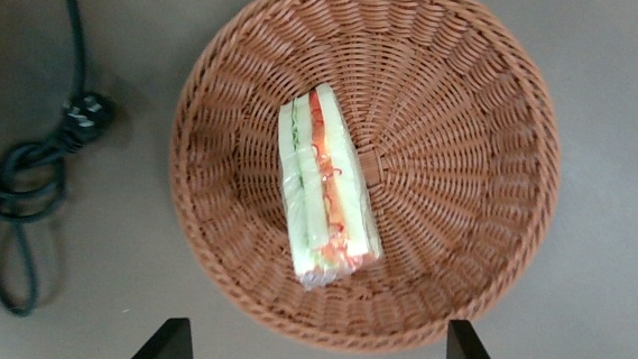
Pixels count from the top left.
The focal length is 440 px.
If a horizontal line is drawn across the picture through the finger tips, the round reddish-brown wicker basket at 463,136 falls above it.
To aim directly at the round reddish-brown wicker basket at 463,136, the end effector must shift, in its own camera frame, up.
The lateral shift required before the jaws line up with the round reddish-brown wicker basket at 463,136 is 102 mm to the right.
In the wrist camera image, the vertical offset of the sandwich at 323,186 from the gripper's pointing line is 32 mm up.
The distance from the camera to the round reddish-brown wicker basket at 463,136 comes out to 355 mm.
